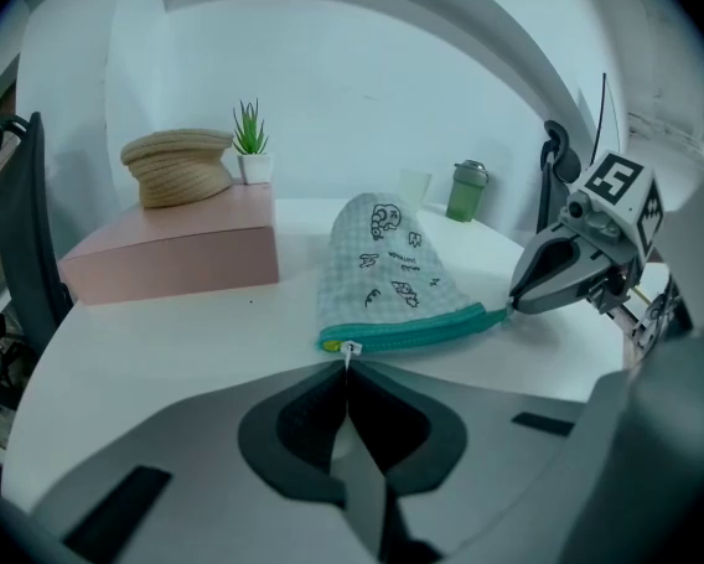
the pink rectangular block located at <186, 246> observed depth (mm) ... 117
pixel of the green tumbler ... <466, 190>
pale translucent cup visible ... yes
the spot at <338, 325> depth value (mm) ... 133
